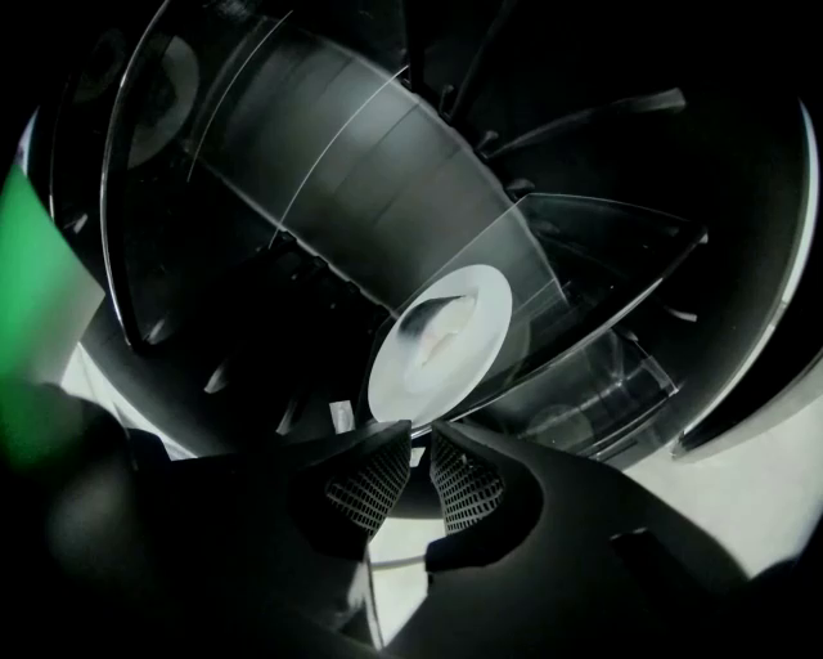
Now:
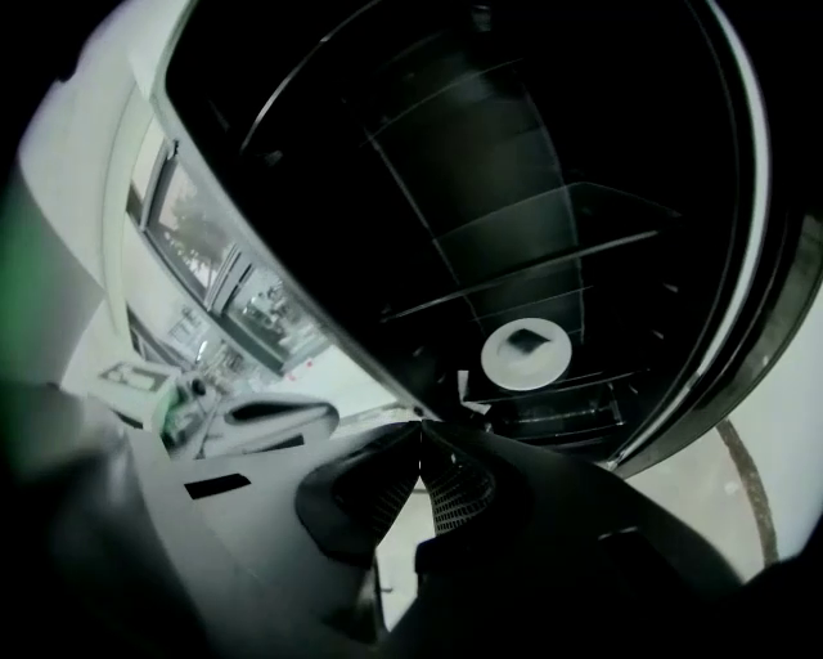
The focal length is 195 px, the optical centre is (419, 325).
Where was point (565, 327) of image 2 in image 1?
[528, 284]
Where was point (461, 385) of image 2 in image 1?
[344, 426]
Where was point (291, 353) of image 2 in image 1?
hidden
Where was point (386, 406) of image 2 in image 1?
hidden
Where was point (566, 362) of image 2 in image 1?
[513, 317]
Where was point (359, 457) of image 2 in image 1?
on the gripper
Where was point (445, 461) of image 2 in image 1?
on the gripper
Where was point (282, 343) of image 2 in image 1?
hidden
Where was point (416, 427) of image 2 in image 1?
on the gripper
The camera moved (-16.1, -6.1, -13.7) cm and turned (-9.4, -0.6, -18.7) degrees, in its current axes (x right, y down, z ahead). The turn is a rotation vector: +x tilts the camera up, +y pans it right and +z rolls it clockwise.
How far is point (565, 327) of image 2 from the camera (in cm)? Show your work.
Match in image 1: (528, 284)
Lens distortion: too large to triangulate
Depth ~ 43.5 cm
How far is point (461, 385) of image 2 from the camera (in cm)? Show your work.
Match in image 1: (344, 426)
Lens distortion: too large to triangulate
Depth ~ 31.5 cm
